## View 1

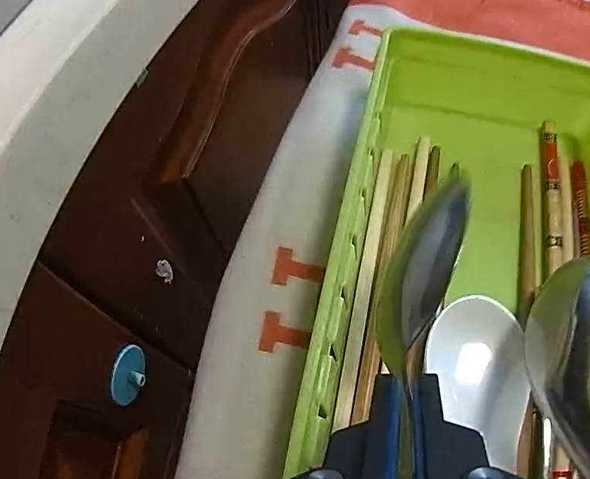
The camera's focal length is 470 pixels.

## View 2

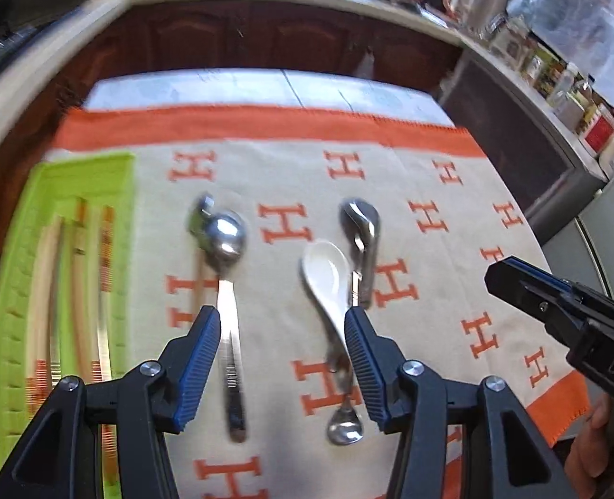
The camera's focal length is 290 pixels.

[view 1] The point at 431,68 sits 21.4 centimeters from the camera.
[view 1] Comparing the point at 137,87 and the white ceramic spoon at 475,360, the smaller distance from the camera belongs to the white ceramic spoon at 475,360.
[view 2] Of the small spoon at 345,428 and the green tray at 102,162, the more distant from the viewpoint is the green tray.
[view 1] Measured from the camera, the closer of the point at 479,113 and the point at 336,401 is the point at 336,401.
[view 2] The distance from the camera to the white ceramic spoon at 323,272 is 25.7 centimeters.
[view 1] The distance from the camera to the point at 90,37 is 15.1 centimeters.
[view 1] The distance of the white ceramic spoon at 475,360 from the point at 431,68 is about 14.0 centimeters.
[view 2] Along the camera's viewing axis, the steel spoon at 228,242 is 24.4 centimeters out.
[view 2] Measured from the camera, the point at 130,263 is 21.9 centimeters away.
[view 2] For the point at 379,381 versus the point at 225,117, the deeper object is the point at 225,117.
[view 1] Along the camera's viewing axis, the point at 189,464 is 16.5 centimeters out.
